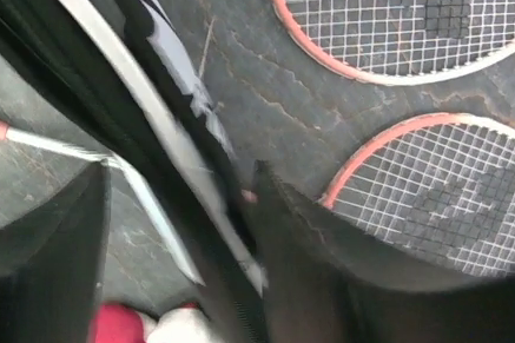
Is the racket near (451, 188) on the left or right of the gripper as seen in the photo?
That's right.
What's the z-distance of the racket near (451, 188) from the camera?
Somewhere near 0.368 m.
